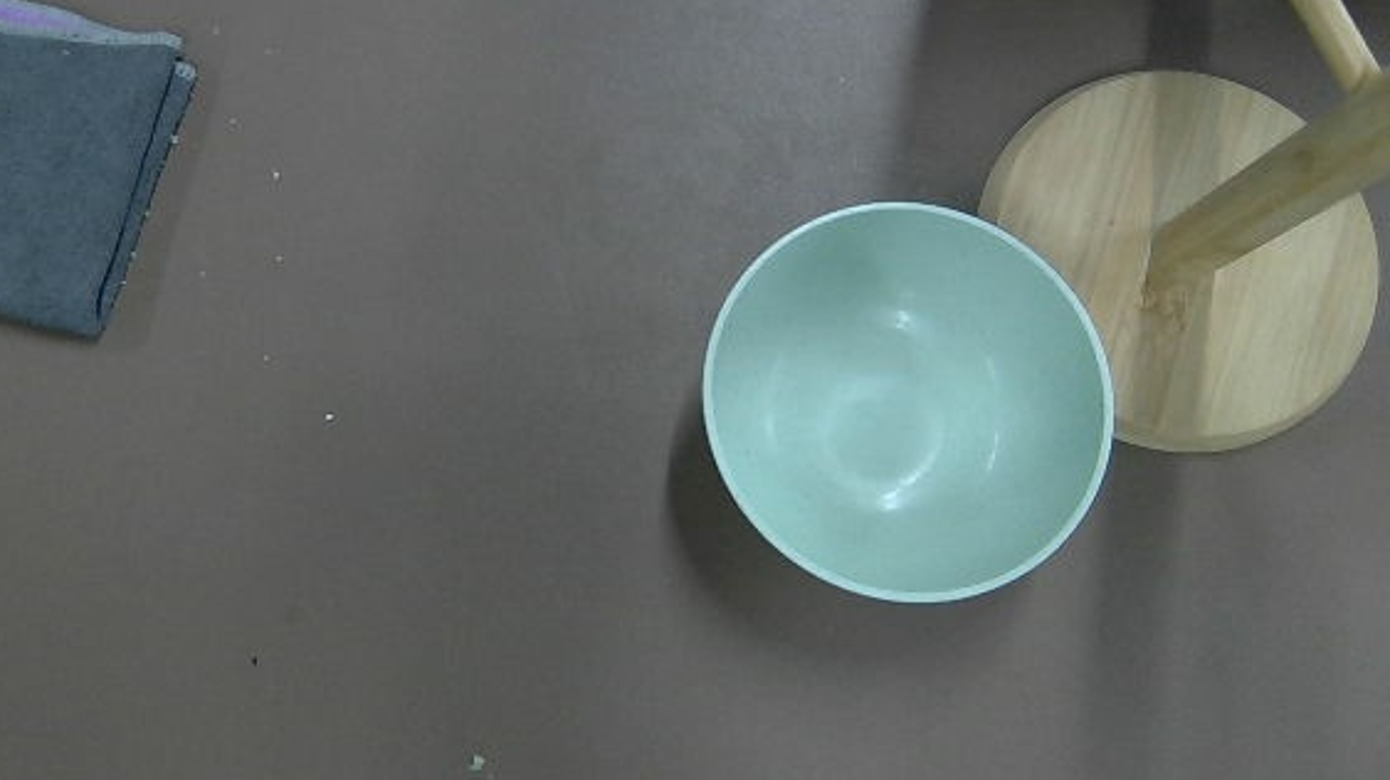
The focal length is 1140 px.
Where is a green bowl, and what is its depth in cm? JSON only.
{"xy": [909, 410], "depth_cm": 42.1}
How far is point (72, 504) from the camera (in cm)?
43.1
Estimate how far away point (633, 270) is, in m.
0.447
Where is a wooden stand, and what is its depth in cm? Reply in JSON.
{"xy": [1201, 215], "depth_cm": 39.4}
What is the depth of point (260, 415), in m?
0.437
